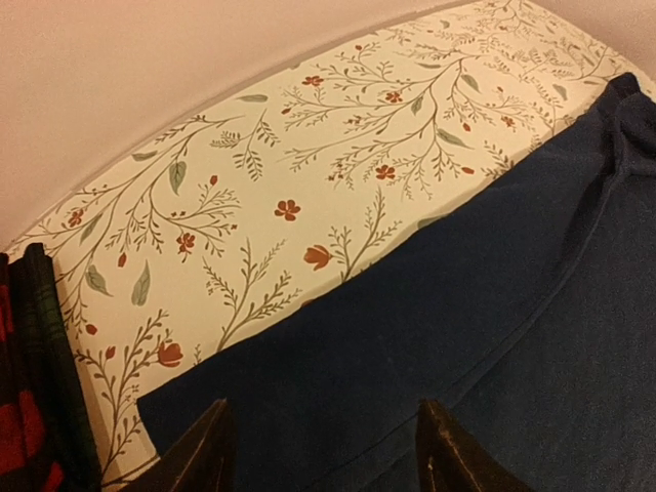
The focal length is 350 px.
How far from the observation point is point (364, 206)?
0.747 feet

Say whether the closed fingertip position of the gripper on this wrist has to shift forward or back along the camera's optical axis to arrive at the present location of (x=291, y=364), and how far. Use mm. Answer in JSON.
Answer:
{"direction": "forward", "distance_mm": 77}

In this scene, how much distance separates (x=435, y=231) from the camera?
0.688 ft

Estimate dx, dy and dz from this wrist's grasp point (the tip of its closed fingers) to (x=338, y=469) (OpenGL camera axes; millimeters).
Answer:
(6, -53, -43)

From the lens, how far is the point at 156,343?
184 millimetres

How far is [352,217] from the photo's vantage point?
0.733 ft

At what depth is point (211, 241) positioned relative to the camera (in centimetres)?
21.7

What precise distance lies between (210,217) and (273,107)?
0.12 m

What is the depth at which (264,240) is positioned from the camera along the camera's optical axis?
0.22 metres

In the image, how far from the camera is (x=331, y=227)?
0.22 m

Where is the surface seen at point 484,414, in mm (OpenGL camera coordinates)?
(85, -92, -158)

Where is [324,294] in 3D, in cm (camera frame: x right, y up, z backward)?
(0.0, -3.0, -19.2)

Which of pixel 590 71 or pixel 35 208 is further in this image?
pixel 590 71

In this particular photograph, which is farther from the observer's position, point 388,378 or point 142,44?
point 142,44

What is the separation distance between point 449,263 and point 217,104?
0.24 metres

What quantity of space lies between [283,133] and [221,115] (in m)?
0.06

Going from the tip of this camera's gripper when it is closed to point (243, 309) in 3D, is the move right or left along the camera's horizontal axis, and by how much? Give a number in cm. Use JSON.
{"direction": "left", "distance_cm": 4.7}

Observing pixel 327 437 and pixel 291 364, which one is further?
pixel 291 364

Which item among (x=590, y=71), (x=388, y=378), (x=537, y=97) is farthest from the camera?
(x=590, y=71)

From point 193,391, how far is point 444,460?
5.18 inches

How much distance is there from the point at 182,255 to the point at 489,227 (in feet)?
0.66

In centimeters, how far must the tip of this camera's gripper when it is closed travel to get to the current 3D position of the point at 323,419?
6.8

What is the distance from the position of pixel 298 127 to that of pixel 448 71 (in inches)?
6.76

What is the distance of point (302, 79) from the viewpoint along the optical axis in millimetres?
301

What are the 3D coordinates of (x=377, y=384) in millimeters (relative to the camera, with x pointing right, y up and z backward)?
(27, -73, -166)

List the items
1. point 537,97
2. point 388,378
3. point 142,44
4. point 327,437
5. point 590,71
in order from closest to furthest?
point 327,437 < point 388,378 < point 142,44 < point 537,97 < point 590,71

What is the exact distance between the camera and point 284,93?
29.0 cm
